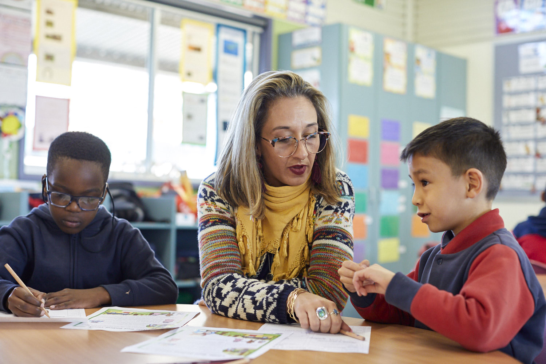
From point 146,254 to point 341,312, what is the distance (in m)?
0.65

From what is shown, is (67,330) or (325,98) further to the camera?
(325,98)

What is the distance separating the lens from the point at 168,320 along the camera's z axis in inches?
48.3

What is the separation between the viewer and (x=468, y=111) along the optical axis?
18.0 ft

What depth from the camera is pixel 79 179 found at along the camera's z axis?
4.86 feet

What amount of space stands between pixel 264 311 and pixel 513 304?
21.3 inches

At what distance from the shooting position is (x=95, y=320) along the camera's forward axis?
1212mm

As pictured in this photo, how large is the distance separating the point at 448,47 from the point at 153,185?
11.9ft

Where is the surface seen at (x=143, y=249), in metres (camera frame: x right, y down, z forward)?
(-0.42, 0.22, 1.65)

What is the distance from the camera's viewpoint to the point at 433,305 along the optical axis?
98 centimetres

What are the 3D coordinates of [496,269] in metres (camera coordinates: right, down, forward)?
(0.43, 0.17, 0.98)

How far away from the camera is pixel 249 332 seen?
1.10 metres

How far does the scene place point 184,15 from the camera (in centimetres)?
436

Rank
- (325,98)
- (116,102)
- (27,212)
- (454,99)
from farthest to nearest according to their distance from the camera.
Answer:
(454,99), (116,102), (27,212), (325,98)

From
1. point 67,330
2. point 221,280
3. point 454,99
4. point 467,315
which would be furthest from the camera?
point 454,99

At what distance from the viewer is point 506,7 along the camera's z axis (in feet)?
16.7

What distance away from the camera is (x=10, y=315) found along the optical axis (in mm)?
1221

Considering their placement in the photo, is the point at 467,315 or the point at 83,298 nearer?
the point at 467,315

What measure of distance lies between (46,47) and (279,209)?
2.86 metres

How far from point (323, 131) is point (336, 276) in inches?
19.6

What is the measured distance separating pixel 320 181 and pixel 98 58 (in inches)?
125

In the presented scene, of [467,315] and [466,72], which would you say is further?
[466,72]

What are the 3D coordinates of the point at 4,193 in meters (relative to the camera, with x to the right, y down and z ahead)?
(-1.61, 0.07, 3.06)
